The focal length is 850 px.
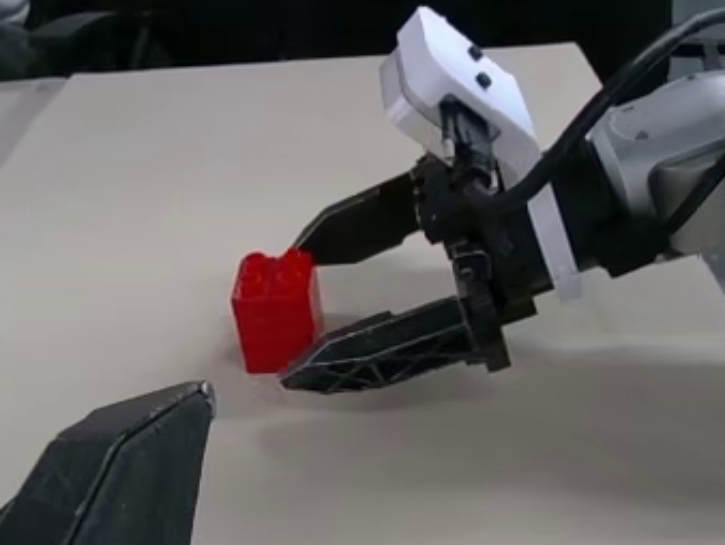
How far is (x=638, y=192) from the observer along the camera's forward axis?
295mm

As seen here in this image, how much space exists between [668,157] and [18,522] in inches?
10.50

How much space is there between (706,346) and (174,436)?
0.968 feet

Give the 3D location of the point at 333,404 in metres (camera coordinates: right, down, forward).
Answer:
(-0.011, 0.051, 0.326)

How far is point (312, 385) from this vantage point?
31.8 cm

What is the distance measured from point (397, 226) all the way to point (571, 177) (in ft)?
0.266

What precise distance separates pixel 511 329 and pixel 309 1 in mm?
569

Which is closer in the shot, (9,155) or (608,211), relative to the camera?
(608,211)

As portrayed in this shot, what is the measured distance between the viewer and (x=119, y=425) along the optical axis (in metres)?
0.081

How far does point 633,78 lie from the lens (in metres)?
0.282

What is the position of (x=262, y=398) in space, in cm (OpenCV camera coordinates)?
(-3.9, 5.0, 33.2)

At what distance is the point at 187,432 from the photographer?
94 mm

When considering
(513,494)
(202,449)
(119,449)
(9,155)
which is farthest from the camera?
(9,155)

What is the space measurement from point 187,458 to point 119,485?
0.020 meters

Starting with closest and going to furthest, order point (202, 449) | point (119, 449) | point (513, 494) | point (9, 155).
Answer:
point (119, 449) → point (202, 449) → point (513, 494) → point (9, 155)

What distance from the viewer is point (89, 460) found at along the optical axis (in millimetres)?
75

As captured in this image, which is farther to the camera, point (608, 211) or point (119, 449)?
point (608, 211)

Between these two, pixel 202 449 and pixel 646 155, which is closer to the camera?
pixel 202 449

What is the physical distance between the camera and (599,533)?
0.857 ft

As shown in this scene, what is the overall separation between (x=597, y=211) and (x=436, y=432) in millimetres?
98

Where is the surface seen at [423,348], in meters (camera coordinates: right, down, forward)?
(0.022, 0.028, 0.303)

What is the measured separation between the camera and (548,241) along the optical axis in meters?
0.295

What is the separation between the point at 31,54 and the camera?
48.49 inches
